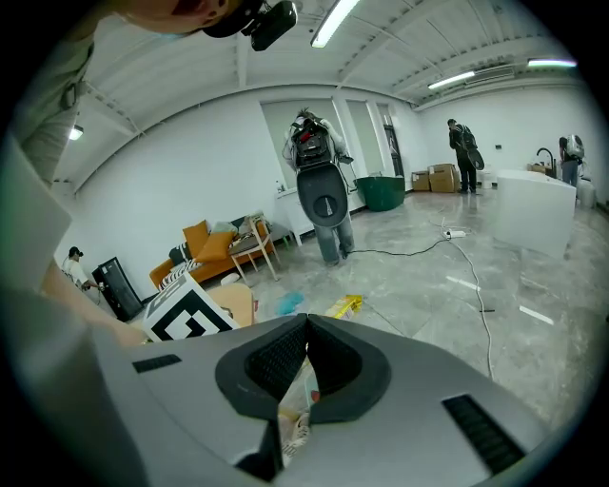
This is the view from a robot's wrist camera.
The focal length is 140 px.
Operator: How far away does the surface at column 422, row 228 sit from the point where this was shot? Roughly is fine.
Robot: ~139 cm
Operator: what depth is the surface at column 267, row 120 at
Roughly is fine.
Robot: ~189 cm
Operator: Range to the surface at column 397, row 212? Roughly is fine.
Robot: ~214 cm
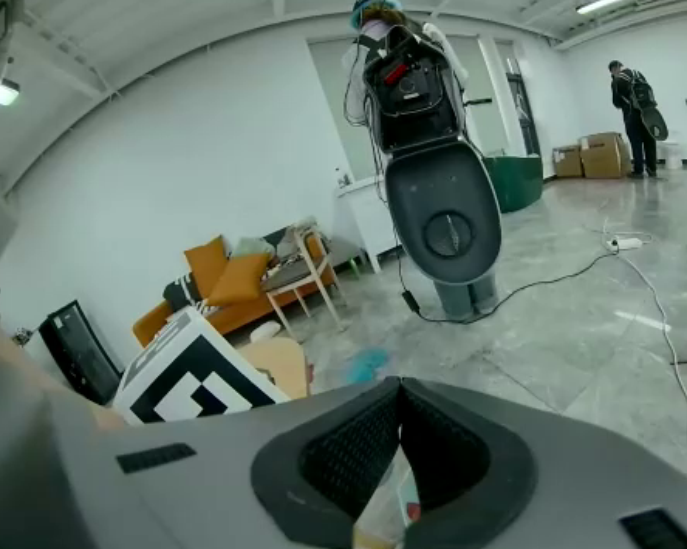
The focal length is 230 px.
Operator: How far away does the surface at column 282, row 358 sit from the point where this was shot? Roughly is fine.
Robot: ~53 cm
Operator: what depth is the surface at column 205, row 259 at
Roughly is fine.
Robot: ~206 cm
Operator: Range to the surface at column 321, row 373? Roughly is fine.
Robot: ~114 cm
